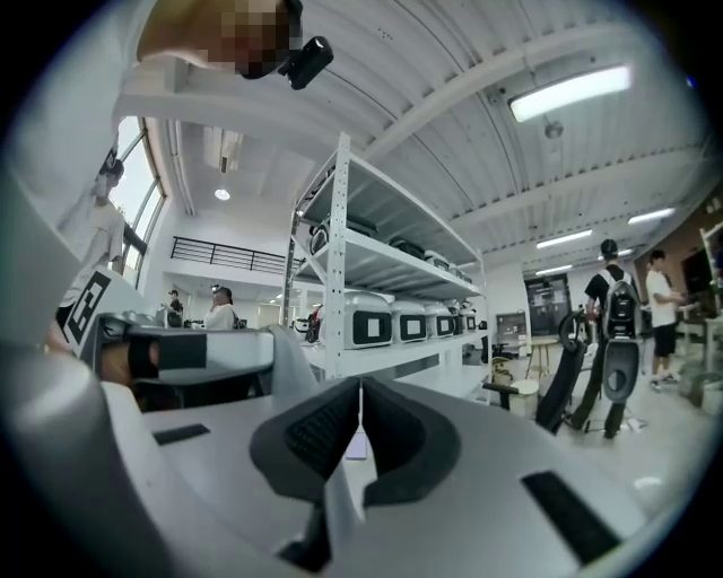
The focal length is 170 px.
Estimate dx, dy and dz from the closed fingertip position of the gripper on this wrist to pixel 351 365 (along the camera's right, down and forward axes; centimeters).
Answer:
(-2.6, 17.0, 37.6)

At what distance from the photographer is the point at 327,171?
77.0cm

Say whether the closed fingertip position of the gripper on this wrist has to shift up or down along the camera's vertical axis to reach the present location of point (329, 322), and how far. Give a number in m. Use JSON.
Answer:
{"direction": "down", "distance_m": 0.036}

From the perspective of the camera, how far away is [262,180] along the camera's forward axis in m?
3.867

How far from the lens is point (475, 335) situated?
122.9 centimetres

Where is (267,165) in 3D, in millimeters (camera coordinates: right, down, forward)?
(-2395, -3136, 3376)

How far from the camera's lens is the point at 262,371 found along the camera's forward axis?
0.090 m

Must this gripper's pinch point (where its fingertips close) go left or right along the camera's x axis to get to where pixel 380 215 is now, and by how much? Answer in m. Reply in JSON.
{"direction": "right", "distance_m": 0.123}

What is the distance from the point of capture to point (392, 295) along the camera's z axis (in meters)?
1.589

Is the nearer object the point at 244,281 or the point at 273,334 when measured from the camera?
the point at 273,334

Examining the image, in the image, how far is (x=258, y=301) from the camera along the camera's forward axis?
5.633m

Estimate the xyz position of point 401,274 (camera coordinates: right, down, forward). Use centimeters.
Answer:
(24.0, -9.6, 103.9)

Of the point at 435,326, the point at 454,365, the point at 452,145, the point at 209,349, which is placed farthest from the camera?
the point at 454,365

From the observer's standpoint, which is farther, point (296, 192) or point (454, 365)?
point (296, 192)

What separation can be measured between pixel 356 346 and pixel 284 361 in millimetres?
619

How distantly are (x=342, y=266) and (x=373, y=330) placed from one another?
0.364 meters

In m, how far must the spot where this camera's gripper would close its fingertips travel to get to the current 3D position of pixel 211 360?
0.085

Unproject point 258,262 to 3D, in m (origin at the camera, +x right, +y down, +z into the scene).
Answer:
(-3.626, -0.969, 5.331)

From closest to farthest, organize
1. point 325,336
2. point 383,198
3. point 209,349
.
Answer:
point 209,349 → point 325,336 → point 383,198

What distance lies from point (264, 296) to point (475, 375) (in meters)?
6.457

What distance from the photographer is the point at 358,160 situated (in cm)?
66.6

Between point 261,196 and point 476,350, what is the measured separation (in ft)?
26.054

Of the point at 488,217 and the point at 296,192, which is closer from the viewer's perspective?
the point at 488,217

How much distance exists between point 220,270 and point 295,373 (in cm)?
655.6

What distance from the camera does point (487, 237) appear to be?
3.158 m

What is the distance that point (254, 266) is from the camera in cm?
531.2

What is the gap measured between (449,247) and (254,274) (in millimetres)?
5857
